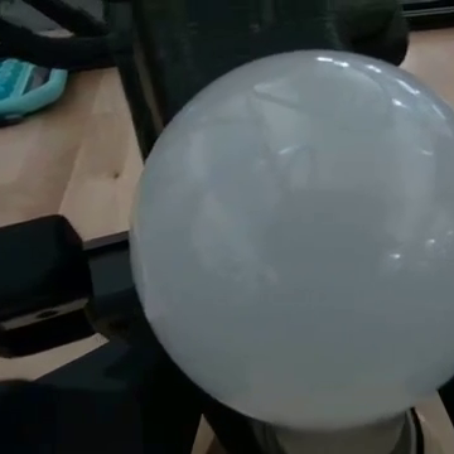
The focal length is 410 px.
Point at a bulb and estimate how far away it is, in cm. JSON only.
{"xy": [319, 220], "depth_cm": 6.1}
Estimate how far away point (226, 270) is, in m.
0.062
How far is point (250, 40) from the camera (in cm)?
9.0
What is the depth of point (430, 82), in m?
0.422
